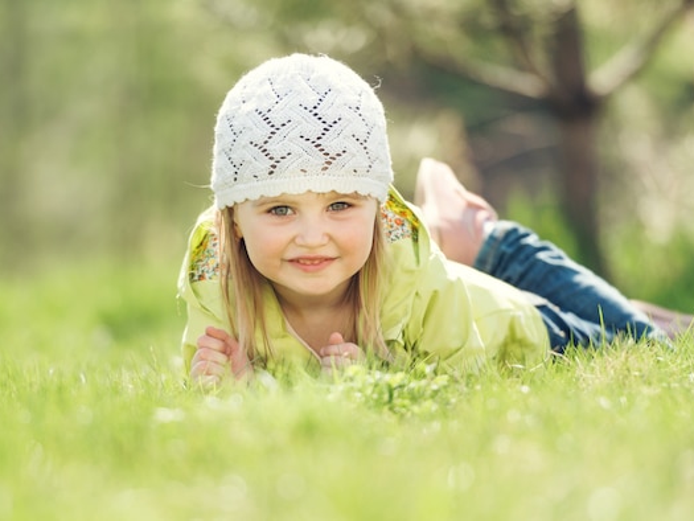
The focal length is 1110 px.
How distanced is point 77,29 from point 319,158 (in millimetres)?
13086

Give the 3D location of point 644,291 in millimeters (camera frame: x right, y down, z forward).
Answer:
(1538, 161, 5700)

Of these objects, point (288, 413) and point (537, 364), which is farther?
point (537, 364)

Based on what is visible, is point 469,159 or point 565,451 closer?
point 565,451

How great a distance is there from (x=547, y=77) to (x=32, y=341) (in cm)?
315

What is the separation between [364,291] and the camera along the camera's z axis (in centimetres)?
308

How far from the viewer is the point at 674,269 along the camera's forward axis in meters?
5.92

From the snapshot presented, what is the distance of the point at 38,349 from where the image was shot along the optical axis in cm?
579

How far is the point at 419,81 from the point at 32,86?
6.69 metres

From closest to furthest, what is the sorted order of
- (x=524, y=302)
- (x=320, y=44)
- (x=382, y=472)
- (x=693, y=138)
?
(x=382, y=472), (x=524, y=302), (x=320, y=44), (x=693, y=138)

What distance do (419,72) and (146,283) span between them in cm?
373

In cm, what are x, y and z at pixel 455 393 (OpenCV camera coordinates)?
(24, 30, 249)

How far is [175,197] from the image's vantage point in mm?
16227

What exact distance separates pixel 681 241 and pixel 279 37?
7.99 feet

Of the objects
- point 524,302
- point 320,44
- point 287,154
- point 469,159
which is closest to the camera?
point 287,154

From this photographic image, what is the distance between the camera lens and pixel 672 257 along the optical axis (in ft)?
19.9

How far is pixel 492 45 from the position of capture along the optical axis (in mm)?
5817

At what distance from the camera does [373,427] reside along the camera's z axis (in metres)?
2.16

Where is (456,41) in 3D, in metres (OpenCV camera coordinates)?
(0.56, -1.12, 5.64)

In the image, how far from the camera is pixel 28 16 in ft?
50.6

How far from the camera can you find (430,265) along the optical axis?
125 inches

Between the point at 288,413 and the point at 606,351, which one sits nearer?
the point at 288,413

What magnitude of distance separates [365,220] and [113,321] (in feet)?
14.6
